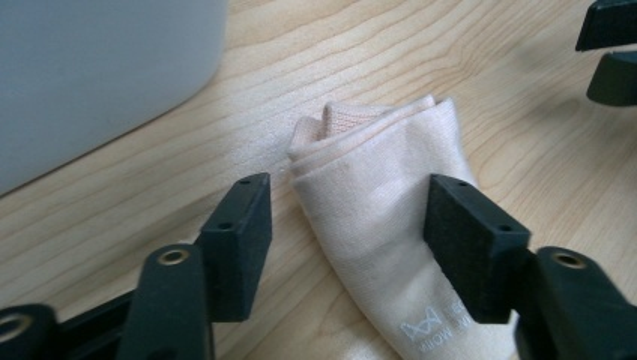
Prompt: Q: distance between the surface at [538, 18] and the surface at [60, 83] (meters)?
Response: 0.264 meters.

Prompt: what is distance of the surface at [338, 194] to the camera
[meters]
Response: 0.086 meters.

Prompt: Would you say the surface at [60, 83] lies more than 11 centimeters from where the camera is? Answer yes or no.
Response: No.

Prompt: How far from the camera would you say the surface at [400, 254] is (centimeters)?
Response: 9.1 centimeters.

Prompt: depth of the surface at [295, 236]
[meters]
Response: 0.118 meters.

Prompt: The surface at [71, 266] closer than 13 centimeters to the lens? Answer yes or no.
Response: Yes.

